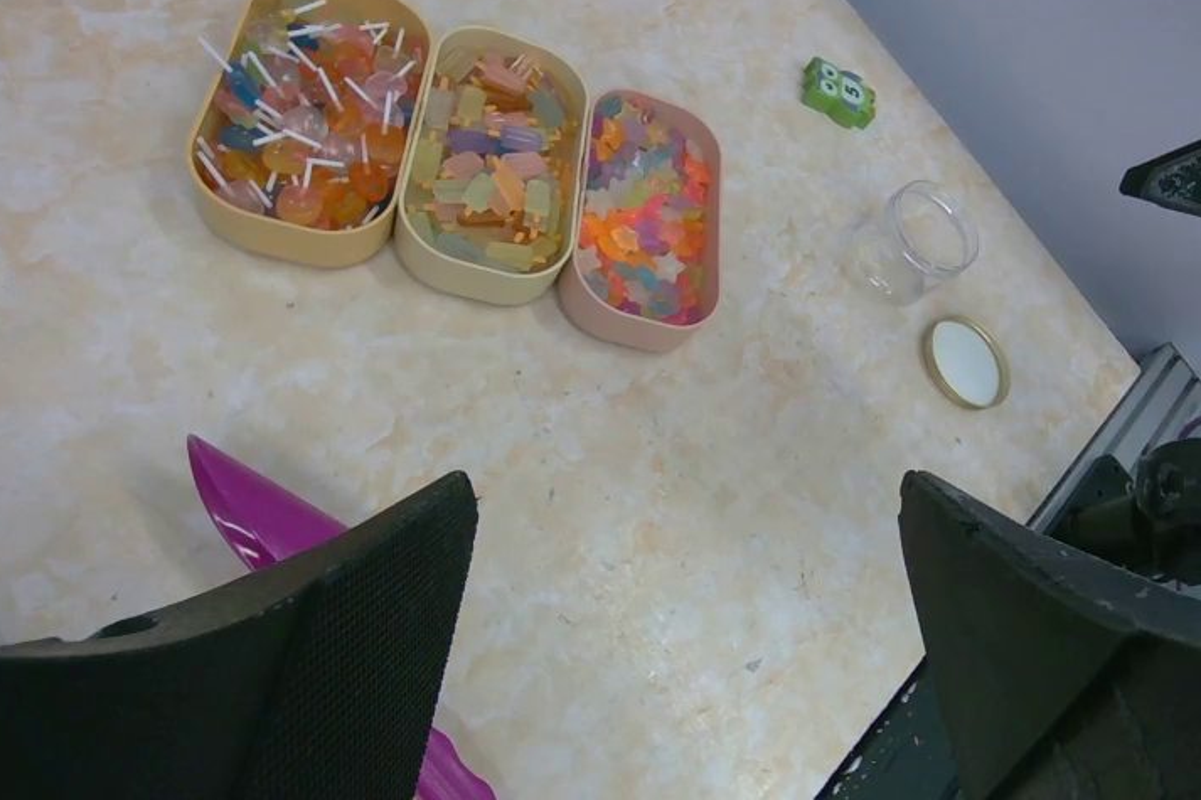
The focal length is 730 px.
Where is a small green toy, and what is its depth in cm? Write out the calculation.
Position in the image: (841, 96)
Endpoints: (804, 78), (875, 113)
Size in pixels = √((875 - 804)² + (113 - 78)²) = 79 px
True size ≈ 7.5 cm
Distance from the camera = focal length · true size / size in pixels = 730 · 7.5 / 79 = 69.3 cm
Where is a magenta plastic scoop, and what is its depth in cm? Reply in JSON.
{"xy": [272, 526], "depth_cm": 30.5}
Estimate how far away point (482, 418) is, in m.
0.42
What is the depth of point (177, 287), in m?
0.38
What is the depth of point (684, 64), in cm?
61.8
